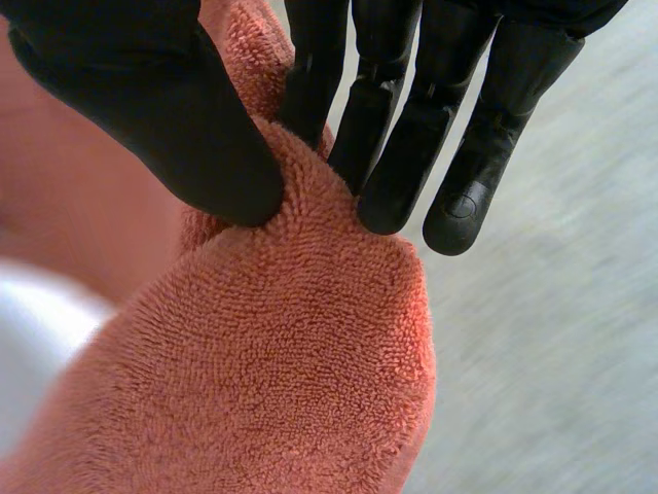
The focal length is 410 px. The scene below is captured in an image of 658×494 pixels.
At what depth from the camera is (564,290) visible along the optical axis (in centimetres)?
57.5

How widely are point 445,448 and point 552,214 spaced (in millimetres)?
369

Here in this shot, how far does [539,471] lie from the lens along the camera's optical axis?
528 millimetres

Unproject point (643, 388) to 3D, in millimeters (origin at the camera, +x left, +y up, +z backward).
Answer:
(-426, -194, -538)

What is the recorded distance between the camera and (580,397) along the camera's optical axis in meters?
0.543

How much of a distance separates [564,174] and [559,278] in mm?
159

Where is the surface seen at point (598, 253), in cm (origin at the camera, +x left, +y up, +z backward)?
(-39.5, -1.5, -58.0)

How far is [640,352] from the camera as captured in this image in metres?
0.548

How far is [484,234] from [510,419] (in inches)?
10.20

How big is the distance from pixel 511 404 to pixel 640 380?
0.174 m

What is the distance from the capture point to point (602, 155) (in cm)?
60.1

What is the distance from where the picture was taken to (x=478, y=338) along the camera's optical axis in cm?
57.2

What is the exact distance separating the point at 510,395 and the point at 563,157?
0.359m

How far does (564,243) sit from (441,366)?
10.09 inches

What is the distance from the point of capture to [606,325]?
1.836 ft

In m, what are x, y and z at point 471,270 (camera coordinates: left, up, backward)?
(-0.214, -0.039, -0.594)

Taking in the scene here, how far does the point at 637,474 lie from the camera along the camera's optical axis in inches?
20.38

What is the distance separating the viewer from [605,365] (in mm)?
549
